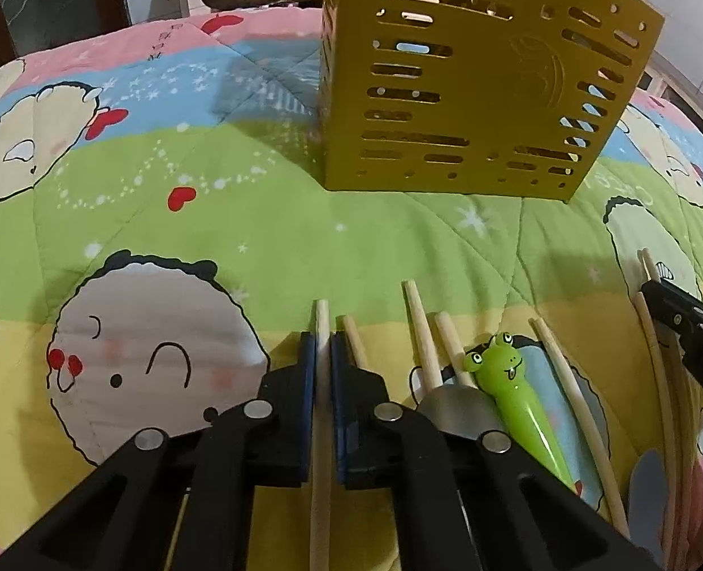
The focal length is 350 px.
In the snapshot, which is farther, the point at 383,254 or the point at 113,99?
the point at 113,99

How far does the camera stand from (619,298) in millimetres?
143

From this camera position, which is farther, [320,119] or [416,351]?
[320,119]

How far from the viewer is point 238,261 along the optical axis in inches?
5.26

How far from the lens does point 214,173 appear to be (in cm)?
15.2

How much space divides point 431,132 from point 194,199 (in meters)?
0.11

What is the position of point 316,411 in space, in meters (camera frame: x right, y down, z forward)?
(-0.011, 0.042, 0.111)

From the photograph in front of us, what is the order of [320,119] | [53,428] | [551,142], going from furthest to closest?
1. [320,119]
2. [551,142]
3. [53,428]

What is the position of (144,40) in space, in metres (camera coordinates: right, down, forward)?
(-0.189, -0.226, 0.222)

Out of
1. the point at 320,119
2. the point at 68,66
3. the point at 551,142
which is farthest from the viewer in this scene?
the point at 68,66

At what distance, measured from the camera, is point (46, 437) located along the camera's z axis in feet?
0.28

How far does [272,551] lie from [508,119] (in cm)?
18.6

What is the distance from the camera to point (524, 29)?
90mm

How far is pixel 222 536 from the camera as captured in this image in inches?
1.61

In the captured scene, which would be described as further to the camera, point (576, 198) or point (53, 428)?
point (576, 198)

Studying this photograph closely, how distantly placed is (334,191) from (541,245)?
0.10 metres

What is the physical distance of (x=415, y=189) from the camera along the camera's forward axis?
161 mm

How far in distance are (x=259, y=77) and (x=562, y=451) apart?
25.8 centimetres

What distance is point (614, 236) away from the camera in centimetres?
16.3

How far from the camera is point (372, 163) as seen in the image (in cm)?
14.6

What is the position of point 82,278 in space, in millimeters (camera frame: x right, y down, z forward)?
(-116, 0, 118)

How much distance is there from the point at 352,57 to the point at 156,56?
0.22 metres
